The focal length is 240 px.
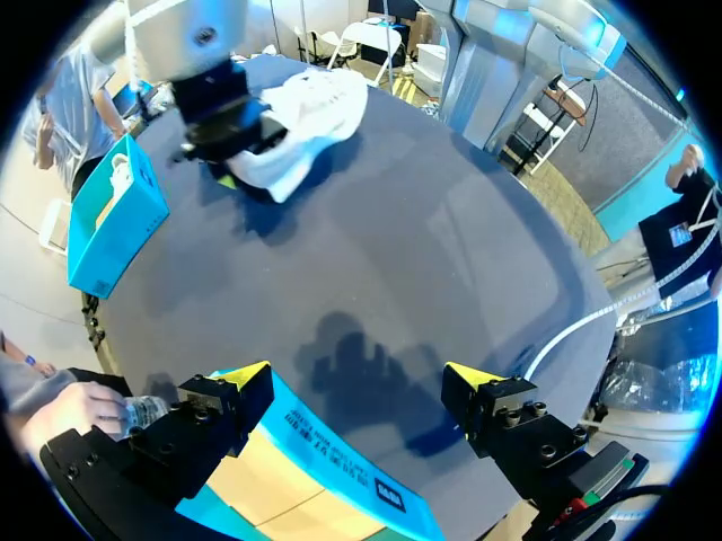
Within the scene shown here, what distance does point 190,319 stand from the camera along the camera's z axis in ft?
1.129

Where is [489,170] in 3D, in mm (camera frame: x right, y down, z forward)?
(298, -241, 449)

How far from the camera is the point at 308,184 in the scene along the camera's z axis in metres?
0.422

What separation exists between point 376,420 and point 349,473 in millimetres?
107

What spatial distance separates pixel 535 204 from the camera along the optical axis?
430mm

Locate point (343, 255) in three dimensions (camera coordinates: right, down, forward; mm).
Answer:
(-25, -33, 383)

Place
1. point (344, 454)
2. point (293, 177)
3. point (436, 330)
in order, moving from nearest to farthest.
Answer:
point (344, 454)
point (293, 177)
point (436, 330)

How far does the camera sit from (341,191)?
16.48 inches

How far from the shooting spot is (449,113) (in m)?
0.706

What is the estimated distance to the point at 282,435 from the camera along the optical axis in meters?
0.193

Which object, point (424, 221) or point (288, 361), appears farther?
point (424, 221)

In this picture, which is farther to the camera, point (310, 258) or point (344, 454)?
point (310, 258)

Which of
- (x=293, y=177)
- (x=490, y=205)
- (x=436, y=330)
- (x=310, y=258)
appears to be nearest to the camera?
(x=293, y=177)

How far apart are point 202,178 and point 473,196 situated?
0.597 meters

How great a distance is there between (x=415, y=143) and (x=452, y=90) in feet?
1.569

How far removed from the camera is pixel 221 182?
268 millimetres

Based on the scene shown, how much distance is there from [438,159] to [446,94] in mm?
563

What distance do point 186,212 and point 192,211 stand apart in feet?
0.056

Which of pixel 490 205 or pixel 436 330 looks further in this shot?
pixel 490 205

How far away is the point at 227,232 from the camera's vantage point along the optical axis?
1.286ft

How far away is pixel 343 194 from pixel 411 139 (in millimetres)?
222

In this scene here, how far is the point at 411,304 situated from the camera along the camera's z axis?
1.188ft

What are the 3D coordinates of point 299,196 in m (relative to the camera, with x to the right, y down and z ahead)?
(-0.110, -0.146, 0.414)
